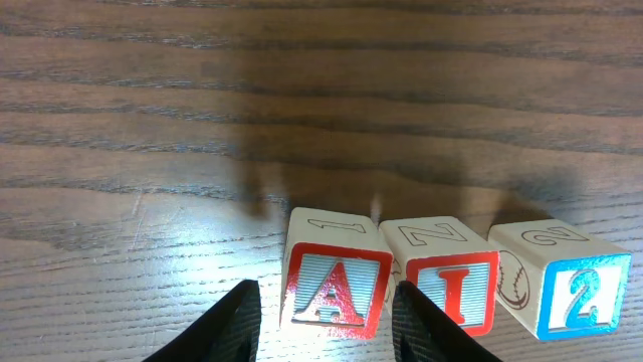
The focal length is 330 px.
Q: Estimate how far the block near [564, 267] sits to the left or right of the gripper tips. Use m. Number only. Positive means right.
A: 0.075
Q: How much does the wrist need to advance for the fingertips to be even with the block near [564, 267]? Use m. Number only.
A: 0.008
